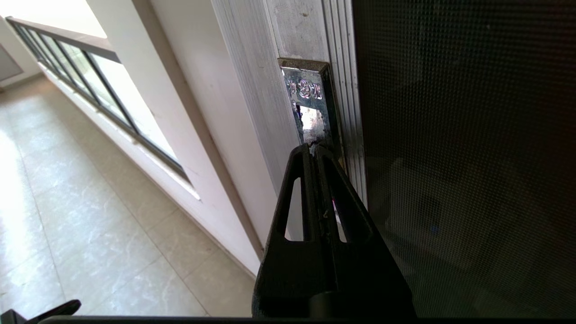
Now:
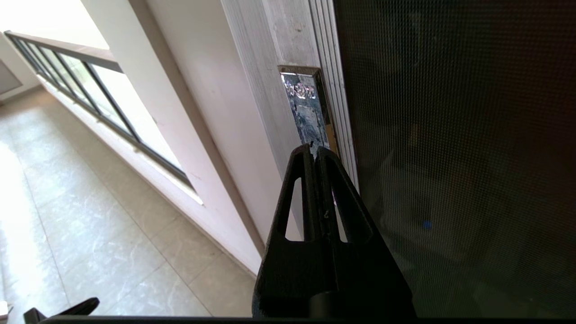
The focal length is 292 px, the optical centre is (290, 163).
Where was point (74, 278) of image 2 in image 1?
[69, 269]
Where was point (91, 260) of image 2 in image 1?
[87, 251]
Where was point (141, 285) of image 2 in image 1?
[136, 278]
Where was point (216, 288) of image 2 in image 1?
[211, 284]
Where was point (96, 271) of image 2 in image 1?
[91, 262]
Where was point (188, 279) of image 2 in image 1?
[184, 273]
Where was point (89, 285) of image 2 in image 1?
[84, 277]
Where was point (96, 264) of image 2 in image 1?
[91, 255]
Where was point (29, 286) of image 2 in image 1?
[25, 275]
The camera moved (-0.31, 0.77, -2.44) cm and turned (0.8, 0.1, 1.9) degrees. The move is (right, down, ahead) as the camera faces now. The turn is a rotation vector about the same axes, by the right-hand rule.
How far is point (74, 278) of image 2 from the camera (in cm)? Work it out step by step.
Same point in image 1: (69, 269)
Lens distortion: small
Corrected for the turn = (69, 269) rotated by (-0.8, -0.1, -1.9) degrees = (71, 281)
Disparity in x = 71 - 74 = -3 px, too small to triangulate
Depth by eye ~ 202.5 cm
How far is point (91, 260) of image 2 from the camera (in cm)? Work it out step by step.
Same point in image 1: (87, 251)
Lens distortion: small
Corrected for the turn = (87, 251) rotated by (-0.8, -0.1, -1.9) degrees = (88, 262)
Disparity in x = 88 - 91 = -3 px, too small to triangulate
Depth by eye ~ 210.5 cm
